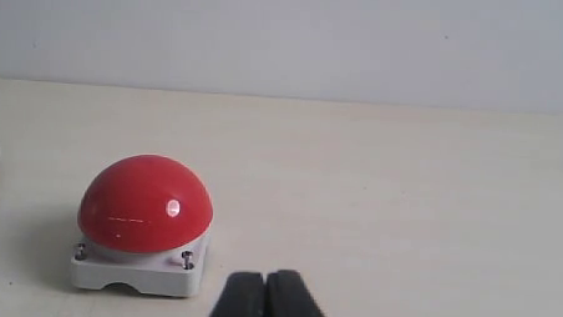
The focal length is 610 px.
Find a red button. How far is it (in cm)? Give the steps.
Pixel: (145, 206)
Opposite edges: (81, 204), (211, 204)
Apparent size = 211 - 81 = 130 px
Real size ≈ 8.5 cm
Depth = focal length * real size / apparent size = 610 * 8.5 / 130 = 39.9 cm
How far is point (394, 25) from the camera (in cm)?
66.8
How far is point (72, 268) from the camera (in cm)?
40.8
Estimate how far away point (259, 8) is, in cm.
67.6
